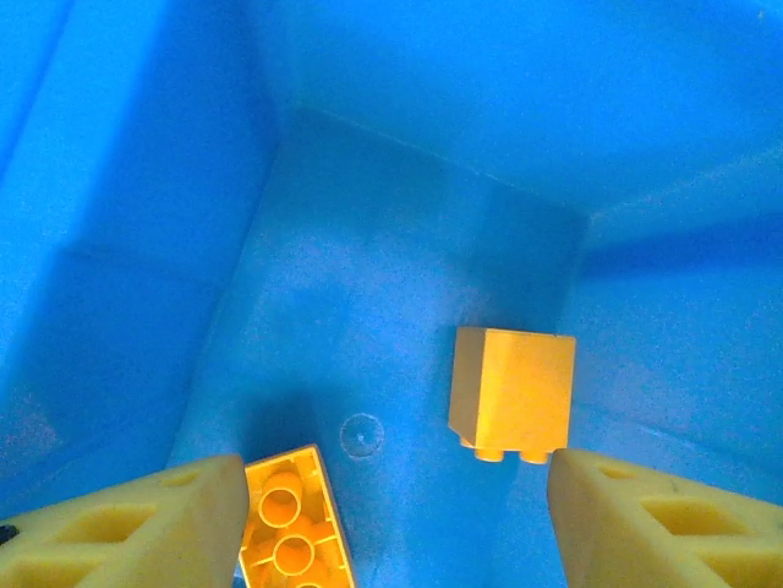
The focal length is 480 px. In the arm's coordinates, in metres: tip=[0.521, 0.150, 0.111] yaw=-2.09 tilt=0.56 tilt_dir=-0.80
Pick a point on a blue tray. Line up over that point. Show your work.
Blue tray: at (122, 183)
Spot straight below the gripper: (357, 411)
Error right in the picture ≈ -0.045 m
Error up in the picture ≈ 0.050 m
Picture right, in the arm's axes = (cos(yaw), sin(yaw)) = (cos(-2.09), sin(-2.09)) = (-0.496, -0.868)
Picture up, in the arm's axes = (-sin(yaw), cos(yaw)) = (0.868, -0.496)
Move = error right × picture right + error up × picture up = -0.045 × (-0.496, -0.868) + 0.050 × (0.868, -0.496) = (0.066, 0.014) m
Target = tip + move = (0.521, 0.150) + (0.066, 0.014) = (0.587, 0.164) m
Length of the move = √(0.066² + 0.014²) = 0.067 m
Lined up to begin with (within 0.02 m)? 0.067 ≥ 0.02, so no
